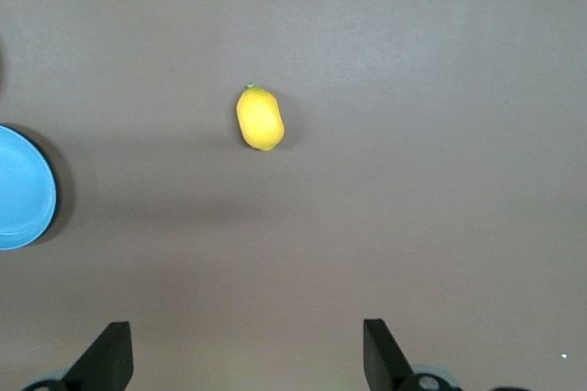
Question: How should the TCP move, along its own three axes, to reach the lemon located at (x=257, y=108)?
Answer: 0.3 inches left; 4.5 inches up; 14.2 inches forward

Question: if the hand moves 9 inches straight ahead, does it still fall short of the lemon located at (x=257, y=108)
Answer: yes

